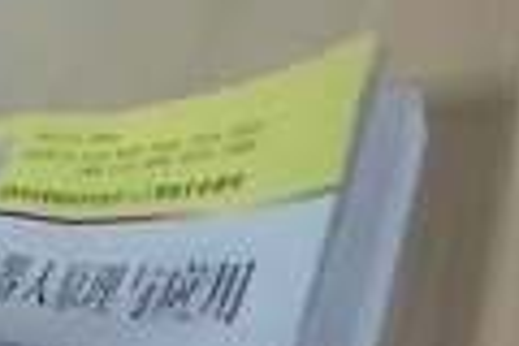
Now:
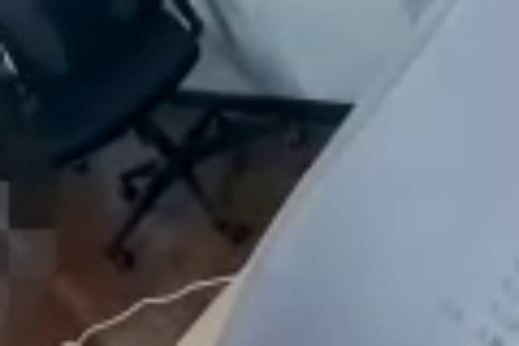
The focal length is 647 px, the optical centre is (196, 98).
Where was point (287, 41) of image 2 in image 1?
out of view
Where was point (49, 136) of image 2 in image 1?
out of view
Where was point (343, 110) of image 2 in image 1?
hidden
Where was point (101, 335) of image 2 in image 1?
out of view
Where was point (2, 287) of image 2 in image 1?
out of view
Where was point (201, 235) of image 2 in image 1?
out of view
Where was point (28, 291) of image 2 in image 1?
out of view
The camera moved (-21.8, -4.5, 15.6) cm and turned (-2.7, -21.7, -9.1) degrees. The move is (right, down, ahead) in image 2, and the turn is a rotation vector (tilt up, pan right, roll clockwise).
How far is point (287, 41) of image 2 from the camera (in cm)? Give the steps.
Same point in image 1: out of view, so can't triangulate
Depth by eye ≈ 169.6 cm
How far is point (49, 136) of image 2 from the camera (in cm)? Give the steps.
Same point in image 1: out of view, so can't triangulate
Depth by eye ≈ 166.5 cm
